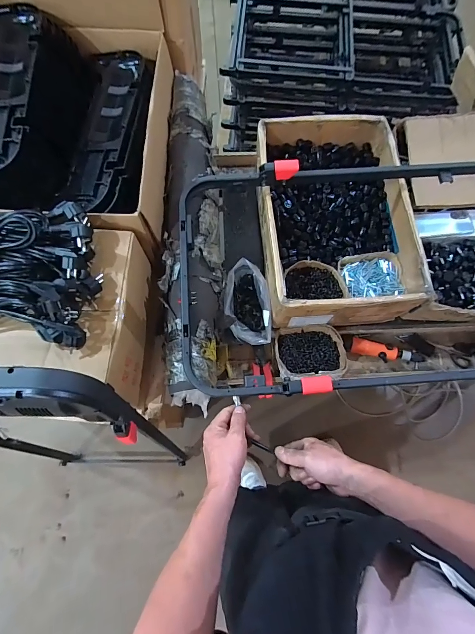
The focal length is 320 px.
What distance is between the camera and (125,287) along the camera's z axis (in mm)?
633

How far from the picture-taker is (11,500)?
135.0 cm

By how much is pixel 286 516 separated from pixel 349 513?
119mm

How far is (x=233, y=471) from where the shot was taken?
509 mm

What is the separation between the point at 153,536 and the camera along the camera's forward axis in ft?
4.428

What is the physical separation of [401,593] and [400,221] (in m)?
0.769

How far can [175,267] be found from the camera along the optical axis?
706mm

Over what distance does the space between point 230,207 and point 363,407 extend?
3.492ft

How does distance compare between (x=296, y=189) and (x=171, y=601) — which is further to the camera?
(x=296, y=189)

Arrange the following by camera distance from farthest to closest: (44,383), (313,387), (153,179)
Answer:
(153,179) → (313,387) → (44,383)

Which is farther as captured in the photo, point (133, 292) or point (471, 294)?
point (471, 294)

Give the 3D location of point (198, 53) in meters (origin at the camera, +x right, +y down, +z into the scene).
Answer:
(-0.129, -0.868, 1.062)

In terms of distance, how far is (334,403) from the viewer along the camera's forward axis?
146.9 cm

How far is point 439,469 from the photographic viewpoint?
1.589 meters

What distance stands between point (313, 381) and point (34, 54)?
90.6 cm

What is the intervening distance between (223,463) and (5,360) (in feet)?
1.378

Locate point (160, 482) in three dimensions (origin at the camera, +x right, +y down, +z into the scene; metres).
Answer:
(-0.331, 0.714, 1.392)

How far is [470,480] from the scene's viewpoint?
1.498 meters

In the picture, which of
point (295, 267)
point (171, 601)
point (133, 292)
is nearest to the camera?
point (171, 601)

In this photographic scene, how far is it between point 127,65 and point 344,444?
155.2cm

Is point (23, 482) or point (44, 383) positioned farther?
point (23, 482)

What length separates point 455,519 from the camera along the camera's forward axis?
0.417 metres

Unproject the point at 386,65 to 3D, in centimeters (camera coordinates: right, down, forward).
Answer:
(96.5, -162.8, 209.0)
